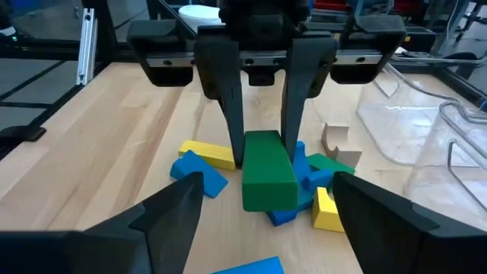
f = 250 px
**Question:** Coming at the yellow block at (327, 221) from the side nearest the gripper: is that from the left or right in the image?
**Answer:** left

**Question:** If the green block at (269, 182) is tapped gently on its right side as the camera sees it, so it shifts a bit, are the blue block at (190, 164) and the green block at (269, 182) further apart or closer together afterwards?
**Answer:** closer together

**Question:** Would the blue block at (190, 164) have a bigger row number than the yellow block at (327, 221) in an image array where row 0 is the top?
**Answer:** no

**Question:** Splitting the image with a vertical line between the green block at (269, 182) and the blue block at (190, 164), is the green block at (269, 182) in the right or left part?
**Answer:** right

